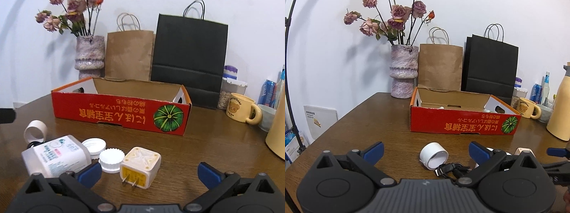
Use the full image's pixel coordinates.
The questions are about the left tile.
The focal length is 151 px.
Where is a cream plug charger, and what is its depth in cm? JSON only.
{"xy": [140, 167], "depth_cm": 17.3}
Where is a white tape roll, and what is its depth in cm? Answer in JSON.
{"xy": [35, 132], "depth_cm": 23.5}
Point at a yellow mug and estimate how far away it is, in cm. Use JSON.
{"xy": [241, 110], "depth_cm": 42.1}
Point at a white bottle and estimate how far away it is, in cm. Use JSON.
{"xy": [56, 159], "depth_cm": 14.5}
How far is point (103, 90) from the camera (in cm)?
52.5
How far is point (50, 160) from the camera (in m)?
0.141
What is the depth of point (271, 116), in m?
0.352
